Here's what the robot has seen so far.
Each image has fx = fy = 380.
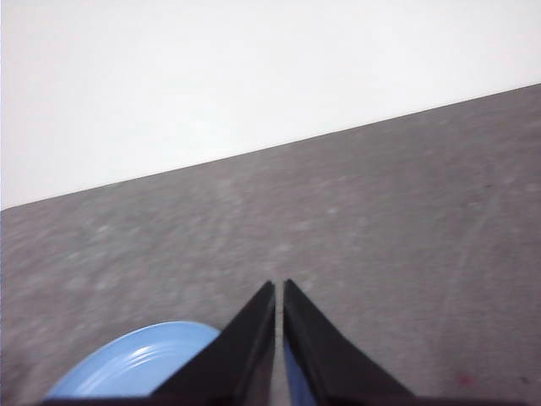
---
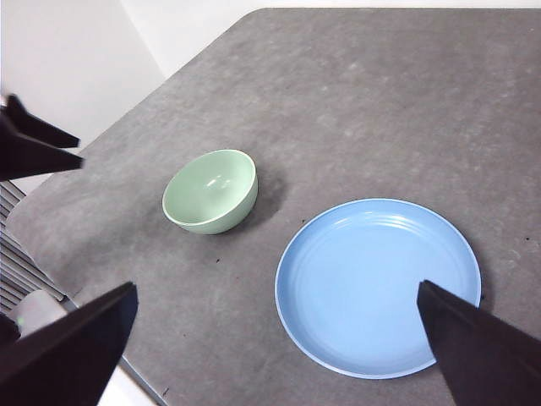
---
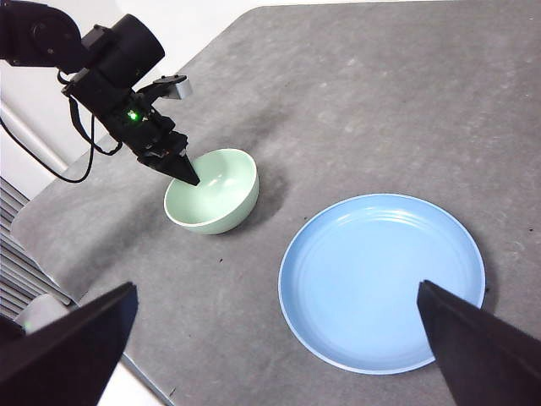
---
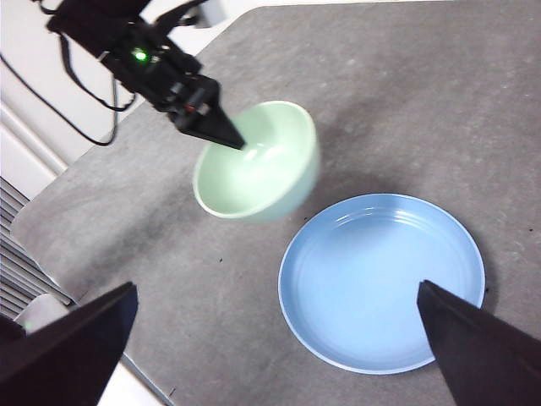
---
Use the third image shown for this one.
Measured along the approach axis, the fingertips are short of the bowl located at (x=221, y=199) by 0.421 m.
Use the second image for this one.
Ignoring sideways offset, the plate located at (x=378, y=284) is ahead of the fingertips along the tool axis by 0.237 m.
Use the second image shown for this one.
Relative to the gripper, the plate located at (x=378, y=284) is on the right.
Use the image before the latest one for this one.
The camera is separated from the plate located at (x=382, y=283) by 0.394 m.
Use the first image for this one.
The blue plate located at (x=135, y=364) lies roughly 0.311 m from the fingertips.
